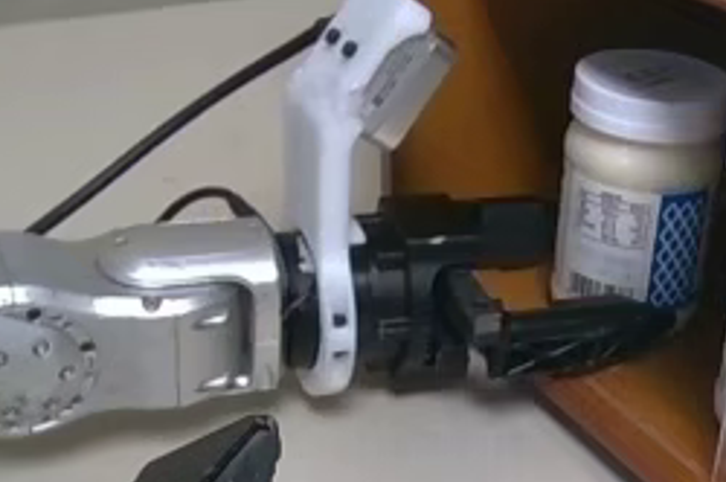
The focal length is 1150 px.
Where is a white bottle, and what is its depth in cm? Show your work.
Pixel: (654, 111)
Opposite edges: (628, 294), (658, 52)
Apparent size = sqrt((658 - 628)**2 + (294 - 52)**2) = 244 px
Real size ~ 7.9 cm
Distance from the camera = focal length * real size / apparent size = 1150 * 7.9 / 244 = 37.2 cm
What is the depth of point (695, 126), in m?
0.351
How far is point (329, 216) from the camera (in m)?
0.350
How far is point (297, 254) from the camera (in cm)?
35.9
